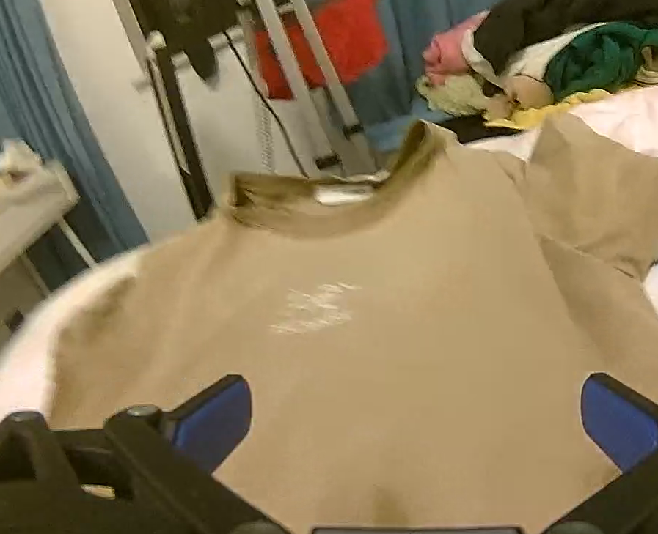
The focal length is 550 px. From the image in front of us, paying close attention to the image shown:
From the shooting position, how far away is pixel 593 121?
483mm

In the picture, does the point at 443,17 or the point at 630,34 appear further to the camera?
the point at 443,17

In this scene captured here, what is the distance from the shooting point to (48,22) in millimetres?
1630

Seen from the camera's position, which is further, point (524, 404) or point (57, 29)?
point (57, 29)

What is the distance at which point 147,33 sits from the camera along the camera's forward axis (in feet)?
5.633

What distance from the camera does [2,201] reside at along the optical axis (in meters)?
1.559

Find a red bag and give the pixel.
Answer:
(336, 31)

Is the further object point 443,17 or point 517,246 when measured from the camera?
point 443,17

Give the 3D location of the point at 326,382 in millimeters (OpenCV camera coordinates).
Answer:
(-2, 70, 330)

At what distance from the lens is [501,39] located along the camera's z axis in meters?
1.038

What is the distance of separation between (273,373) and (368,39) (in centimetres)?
95.3

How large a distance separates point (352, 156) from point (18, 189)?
118.1cm

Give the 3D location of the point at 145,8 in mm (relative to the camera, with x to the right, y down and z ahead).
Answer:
(-674, -887, 1686)

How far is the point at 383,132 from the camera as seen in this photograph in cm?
133.3

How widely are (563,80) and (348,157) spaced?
1.595 ft

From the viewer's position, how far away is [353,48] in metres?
1.134

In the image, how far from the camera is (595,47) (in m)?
0.947

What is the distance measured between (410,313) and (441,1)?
50.77 inches

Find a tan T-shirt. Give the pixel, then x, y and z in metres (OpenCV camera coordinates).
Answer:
(380, 324), at (0.033, 0.038, 0.355)
